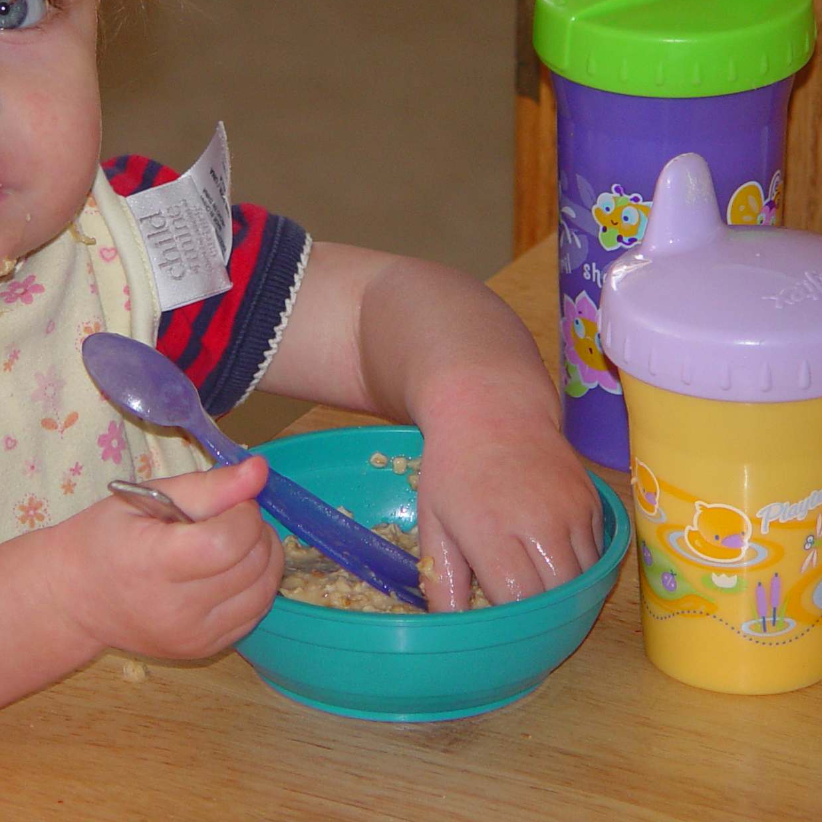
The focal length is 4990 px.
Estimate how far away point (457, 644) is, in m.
1.290
